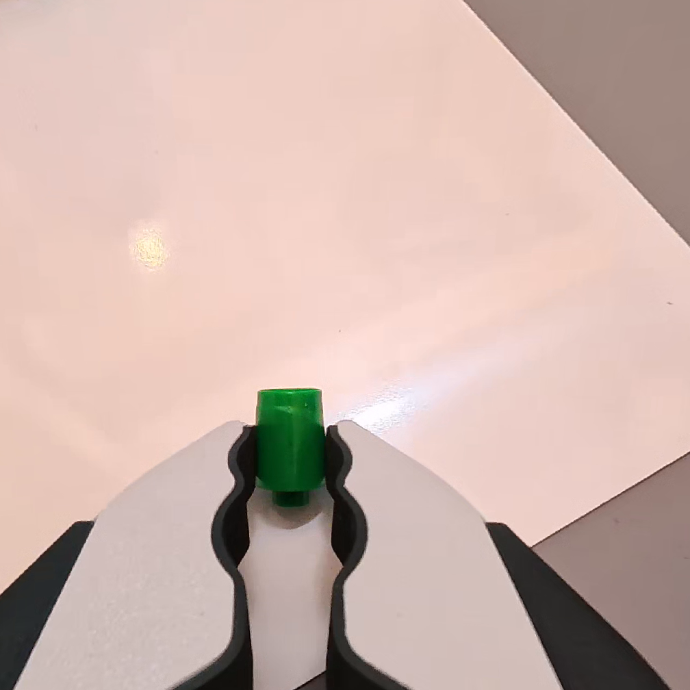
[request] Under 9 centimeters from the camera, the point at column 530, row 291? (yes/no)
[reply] no
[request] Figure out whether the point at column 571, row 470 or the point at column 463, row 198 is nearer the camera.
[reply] the point at column 571, row 470
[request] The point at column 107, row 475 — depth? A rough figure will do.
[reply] 14 centimeters
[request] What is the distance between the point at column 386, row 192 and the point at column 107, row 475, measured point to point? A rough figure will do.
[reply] 12 centimeters
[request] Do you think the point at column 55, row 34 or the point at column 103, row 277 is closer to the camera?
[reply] the point at column 103, row 277
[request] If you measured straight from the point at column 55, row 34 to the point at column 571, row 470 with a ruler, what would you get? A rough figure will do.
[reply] 22 centimeters
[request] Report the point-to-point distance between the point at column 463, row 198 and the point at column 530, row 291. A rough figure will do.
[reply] 4 centimeters
